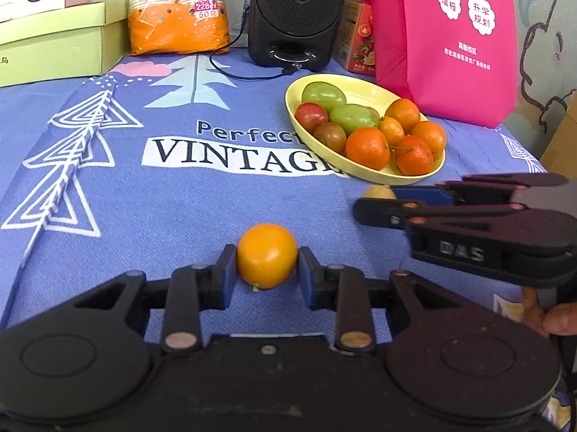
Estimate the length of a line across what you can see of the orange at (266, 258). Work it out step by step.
True span ≈ 3.3 cm
Edges: (262, 288), (271, 224)
Apparent span = sqrt((271 - 262)^2 + (288 - 224)^2) = 65 px
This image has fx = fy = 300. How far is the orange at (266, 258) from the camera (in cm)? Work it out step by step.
Distance = focal length * true span / apparent span = 300 * 3.3 / 65 = 15.2 cm
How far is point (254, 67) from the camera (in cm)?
39.3
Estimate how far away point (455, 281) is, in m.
0.175
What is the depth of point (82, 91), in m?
0.282
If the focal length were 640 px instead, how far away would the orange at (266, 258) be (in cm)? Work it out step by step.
Distance = focal length * true span / apparent span = 640 * 3.3 / 65 = 32.5 cm
